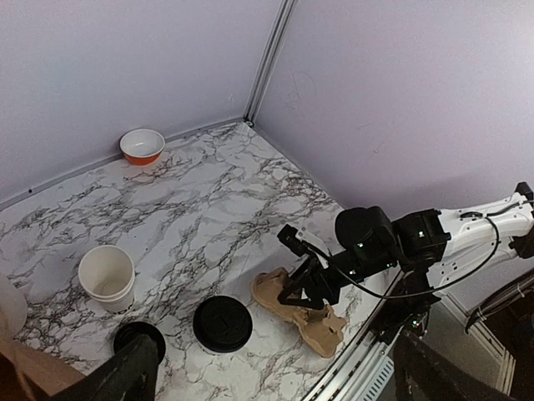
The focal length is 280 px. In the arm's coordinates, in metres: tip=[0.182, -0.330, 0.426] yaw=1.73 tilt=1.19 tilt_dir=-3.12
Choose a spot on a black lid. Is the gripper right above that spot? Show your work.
Black lid: pixel (221, 321)
Spot straight below the gripper: (195, 398)
Gap right in the picture ~ 0.020 m
Gap up in the picture ~ 0.110 m
Picture right, in the arm's axes = (cos(yaw), sin(yaw)) = (cos(1.73), sin(1.73)) = (-0.159, 0.987)
Picture up, in the arm's axes = (-sin(yaw), cos(yaw)) = (-0.987, -0.159)
Move = gap right * picture right + gap up * picture up = 0.020 * (-0.159, 0.987) + 0.110 * (-0.987, -0.159) = (-0.112, 0.002) m
Target = tip + move = (0.182, -0.330) + (-0.112, 0.002) = (0.070, -0.328) m
Distance to move = sqrt((-0.112)**2 + 0.002**2) = 0.112 m
Lined up (within 0.02 m)? 0.112 >= 0.02, so no
